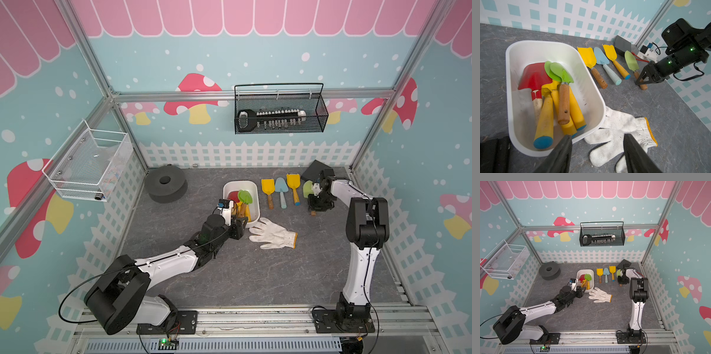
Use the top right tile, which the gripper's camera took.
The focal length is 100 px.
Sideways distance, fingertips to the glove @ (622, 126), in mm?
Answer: 71 mm right.
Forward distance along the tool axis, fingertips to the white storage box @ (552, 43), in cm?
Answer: 22.2 cm or so.
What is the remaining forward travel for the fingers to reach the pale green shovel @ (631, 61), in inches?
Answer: 14.8 in from the fingertips.
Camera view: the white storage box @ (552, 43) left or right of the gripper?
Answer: Pretty sure it's left.
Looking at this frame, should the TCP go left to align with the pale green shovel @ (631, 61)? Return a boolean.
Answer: false
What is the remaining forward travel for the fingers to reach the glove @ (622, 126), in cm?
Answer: Roughly 13.0 cm ahead of the tips.
